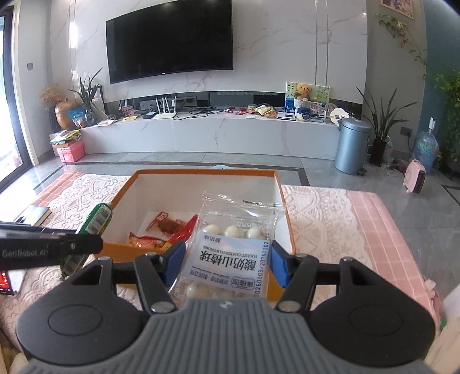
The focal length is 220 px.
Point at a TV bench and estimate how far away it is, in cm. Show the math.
Position in the image: (216, 135)
Edge pixels: (210, 152), (211, 115)
Span in pixels = √((211 − 210)² + (152 − 115)²) = 37 px
True span ≈ 30.8 cm
Distance = focal length × true span / span in pixels = 220 × 30.8 / 37 = 183.1 cm
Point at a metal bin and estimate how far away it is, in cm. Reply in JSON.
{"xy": [352, 145], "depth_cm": 135.4}
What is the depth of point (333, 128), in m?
1.488
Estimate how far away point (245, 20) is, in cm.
131.0
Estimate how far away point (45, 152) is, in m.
1.968
